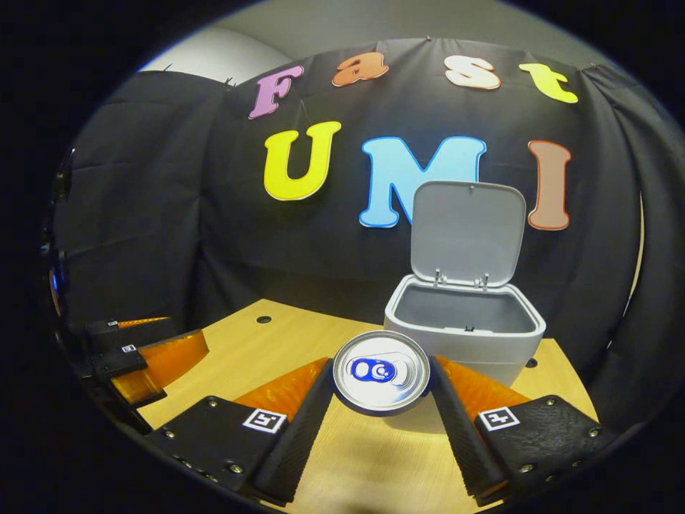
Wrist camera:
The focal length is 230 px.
Camera distance of the surface at (332, 186)?
Answer: 66.4cm.
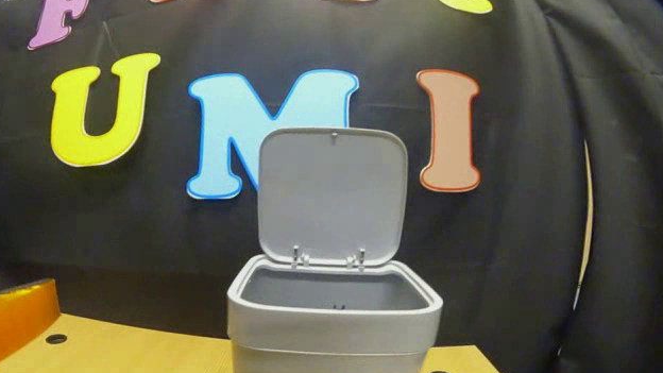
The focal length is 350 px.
Camera distance of the surface at (299, 130)?
Answer: 42.7cm.
